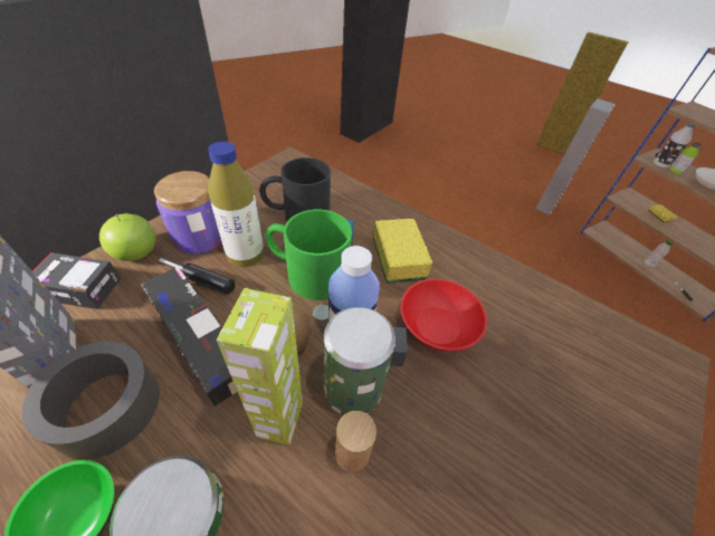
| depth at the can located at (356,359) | 32 cm |
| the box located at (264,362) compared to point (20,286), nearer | the box located at (264,362) |
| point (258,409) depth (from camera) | 32 cm |
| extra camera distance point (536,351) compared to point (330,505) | 13 cm |
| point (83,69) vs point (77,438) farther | point (83,69) |
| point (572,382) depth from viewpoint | 45 cm |
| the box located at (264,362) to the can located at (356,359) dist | 9 cm |
